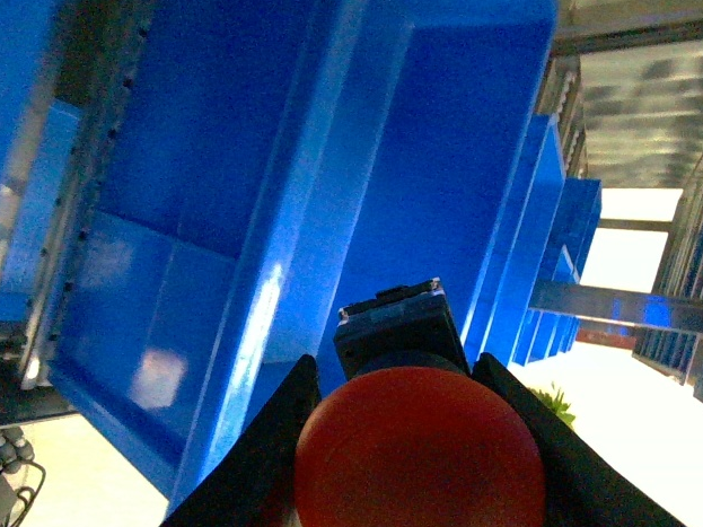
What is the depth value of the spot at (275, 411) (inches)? ~3 inches
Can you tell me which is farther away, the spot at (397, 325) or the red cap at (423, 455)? the spot at (397, 325)
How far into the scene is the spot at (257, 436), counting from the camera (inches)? ~3 inches
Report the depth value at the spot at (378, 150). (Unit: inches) ~20 inches
